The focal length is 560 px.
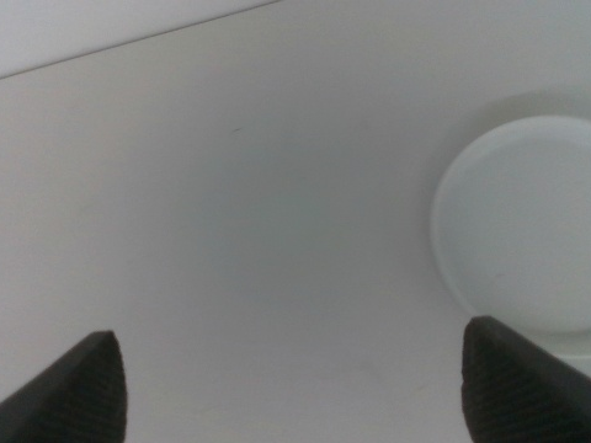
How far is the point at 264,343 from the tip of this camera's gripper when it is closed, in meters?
0.330

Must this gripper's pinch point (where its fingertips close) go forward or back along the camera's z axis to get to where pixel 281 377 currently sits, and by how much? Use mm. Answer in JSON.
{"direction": "forward", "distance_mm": 314}

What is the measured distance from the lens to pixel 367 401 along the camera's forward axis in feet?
1.392

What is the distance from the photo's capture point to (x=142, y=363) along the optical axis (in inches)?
17.44

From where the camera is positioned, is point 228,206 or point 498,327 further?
point 228,206

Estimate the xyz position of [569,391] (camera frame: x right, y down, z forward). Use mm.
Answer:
(41, 26, 86)

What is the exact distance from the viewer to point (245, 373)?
436mm

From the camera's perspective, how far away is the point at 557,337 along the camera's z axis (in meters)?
0.425

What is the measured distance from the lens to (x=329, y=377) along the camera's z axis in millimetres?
432

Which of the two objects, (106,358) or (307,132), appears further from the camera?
(307,132)

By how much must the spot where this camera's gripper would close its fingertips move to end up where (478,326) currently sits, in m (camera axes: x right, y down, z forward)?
(0.035, -0.010, -0.008)

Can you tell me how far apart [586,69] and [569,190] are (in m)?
0.119

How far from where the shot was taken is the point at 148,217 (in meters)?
0.475

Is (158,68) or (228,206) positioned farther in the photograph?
(158,68)

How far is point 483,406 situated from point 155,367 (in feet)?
1.218

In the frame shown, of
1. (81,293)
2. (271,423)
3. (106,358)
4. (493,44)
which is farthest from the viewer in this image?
(493,44)

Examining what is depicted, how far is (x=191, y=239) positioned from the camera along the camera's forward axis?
0.467 meters

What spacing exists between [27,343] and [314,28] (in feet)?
1.222

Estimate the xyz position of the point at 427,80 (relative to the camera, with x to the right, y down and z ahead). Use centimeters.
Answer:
(11.7, -12.5, 49.9)

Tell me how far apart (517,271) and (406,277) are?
8.5cm

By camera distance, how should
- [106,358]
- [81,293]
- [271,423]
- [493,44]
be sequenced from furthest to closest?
[493,44] → [81,293] → [271,423] → [106,358]

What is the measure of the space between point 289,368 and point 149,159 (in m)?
0.217

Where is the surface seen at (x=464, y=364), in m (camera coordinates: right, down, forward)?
(0.035, 0.030, 0.118)

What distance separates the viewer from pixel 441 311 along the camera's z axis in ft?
1.443

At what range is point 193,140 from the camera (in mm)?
492

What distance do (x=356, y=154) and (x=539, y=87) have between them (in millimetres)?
170

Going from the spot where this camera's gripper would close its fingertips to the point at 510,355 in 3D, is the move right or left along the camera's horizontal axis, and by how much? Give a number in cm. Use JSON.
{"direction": "right", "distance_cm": 3.7}
